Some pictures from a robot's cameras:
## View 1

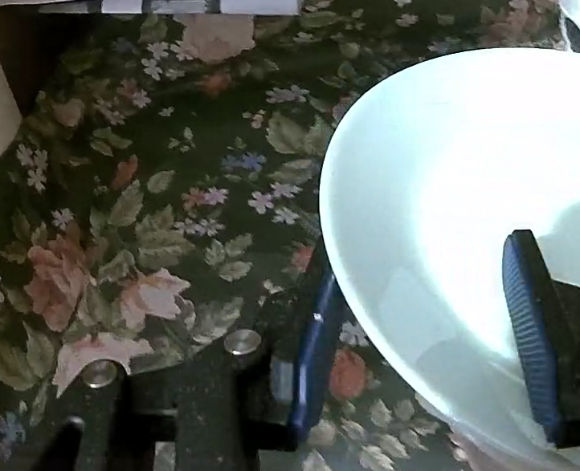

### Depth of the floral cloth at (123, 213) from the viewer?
I'd say 26.8 cm.

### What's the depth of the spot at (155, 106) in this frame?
The depth is 31.9 cm.

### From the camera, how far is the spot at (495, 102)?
Somewhere near 15.0 cm.

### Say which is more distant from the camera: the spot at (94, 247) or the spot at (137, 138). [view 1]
The spot at (137, 138), I'd say.

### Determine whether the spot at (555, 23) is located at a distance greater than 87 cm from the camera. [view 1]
No.

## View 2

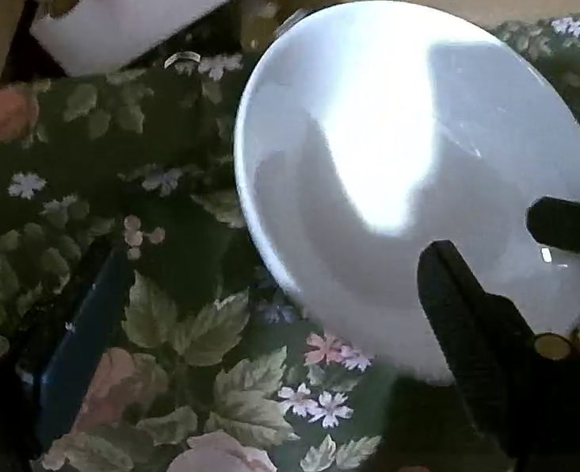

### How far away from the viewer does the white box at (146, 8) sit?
About 14.1 cm from the camera.

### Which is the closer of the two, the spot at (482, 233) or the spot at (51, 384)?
The spot at (51, 384) is closest.

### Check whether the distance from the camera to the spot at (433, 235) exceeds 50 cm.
No.

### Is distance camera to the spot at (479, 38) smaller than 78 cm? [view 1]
Yes.

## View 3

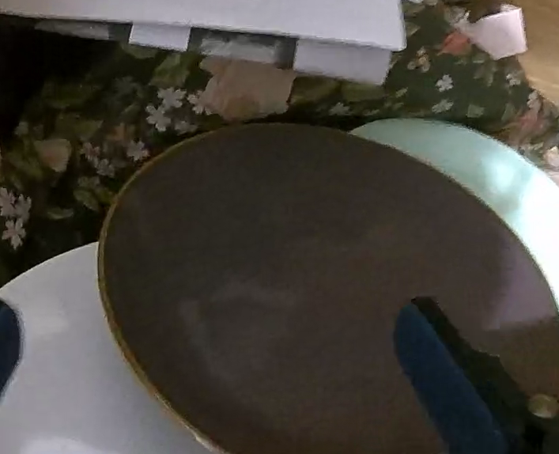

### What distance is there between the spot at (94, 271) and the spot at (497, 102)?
Straight line: 27.6 cm.

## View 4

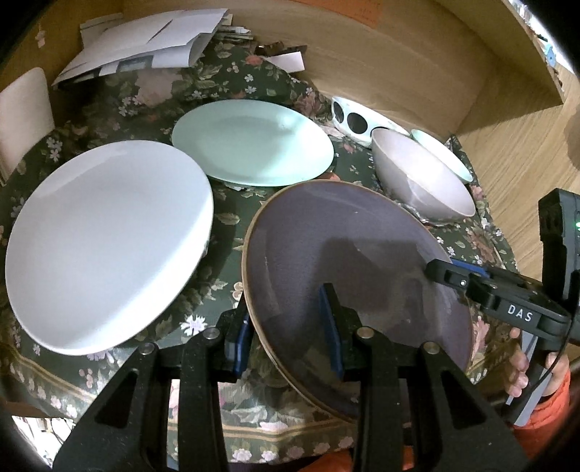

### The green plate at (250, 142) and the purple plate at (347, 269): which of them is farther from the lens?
The green plate is deeper.

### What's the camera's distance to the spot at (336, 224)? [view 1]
11.5 cm or so.

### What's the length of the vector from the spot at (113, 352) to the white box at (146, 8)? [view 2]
12.2 cm or so.

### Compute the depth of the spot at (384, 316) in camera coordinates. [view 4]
13.9 cm, roughly.

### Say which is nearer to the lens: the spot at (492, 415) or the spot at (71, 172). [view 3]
The nearer one is the spot at (492, 415).

